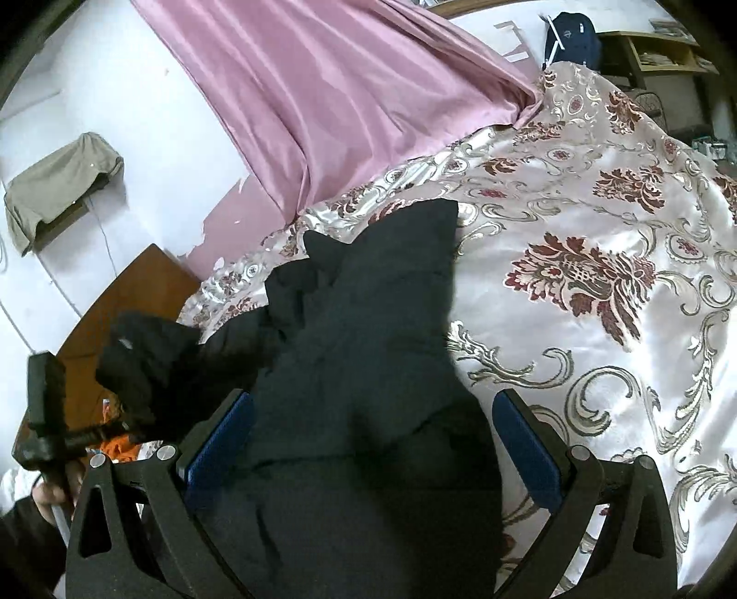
Prompt: I'd like the distance from the camera to the bedspread at 599,194. (in cm) Format: JSON
Response: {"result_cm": 29.6}

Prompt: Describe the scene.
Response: A piece of black fabric lies on a bed with a shiny, pale cover patterned with dark red flowers and scrolls. Gripper jaws with blue pads are in the foreground, and a hand holds another black device at the left. Behind the bed are a pink curtain, white walls with peeling paint, a dark blue backpack and a shelf.

Prompt: What's the depth of the pink curtain at 323,92 in this frame, in cm? Format: JSON
Response: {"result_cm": 79.8}

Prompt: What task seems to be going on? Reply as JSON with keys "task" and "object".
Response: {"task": "handling or folding cloth", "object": "black fabric item"}

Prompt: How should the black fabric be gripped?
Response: Pinch it gently by an edge or corner, taking care not to catch the patterned cover underneath.

